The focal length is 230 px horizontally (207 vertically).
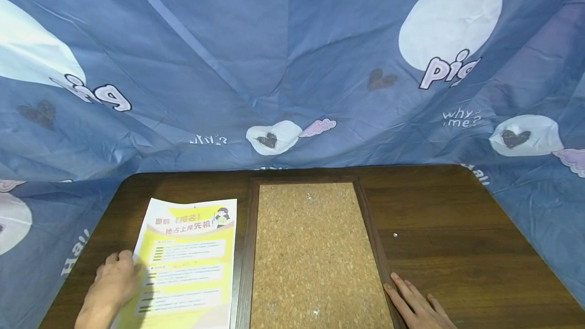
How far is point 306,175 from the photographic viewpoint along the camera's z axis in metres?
0.65

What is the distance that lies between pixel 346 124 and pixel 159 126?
382 millimetres

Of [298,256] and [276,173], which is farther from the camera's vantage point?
[276,173]

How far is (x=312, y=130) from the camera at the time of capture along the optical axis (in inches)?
20.49

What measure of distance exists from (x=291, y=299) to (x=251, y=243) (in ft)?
0.47

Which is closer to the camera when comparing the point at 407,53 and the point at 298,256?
the point at 407,53

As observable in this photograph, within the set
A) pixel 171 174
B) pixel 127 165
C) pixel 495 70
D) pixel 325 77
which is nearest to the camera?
pixel 325 77

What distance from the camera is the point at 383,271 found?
0.46 metres

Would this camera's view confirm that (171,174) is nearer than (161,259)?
No

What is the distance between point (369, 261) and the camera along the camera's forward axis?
479 mm

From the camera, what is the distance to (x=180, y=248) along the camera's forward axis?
0.50 m

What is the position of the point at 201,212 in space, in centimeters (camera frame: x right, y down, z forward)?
(-22.9, 12.8, 56.3)

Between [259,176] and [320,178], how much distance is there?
0.17 m

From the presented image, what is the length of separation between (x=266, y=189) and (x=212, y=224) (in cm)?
15.9

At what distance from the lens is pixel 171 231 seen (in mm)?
527

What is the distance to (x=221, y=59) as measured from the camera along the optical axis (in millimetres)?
285

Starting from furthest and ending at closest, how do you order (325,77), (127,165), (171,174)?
(171,174)
(127,165)
(325,77)

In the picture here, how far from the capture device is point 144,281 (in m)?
0.45

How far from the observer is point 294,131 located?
48.2 cm

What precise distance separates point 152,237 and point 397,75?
623mm

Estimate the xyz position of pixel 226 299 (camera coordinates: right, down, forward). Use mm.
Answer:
(-130, 281, 434)

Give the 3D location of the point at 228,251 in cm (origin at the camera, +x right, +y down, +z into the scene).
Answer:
(-14.3, 20.9, 49.8)

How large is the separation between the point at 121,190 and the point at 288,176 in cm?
46.1
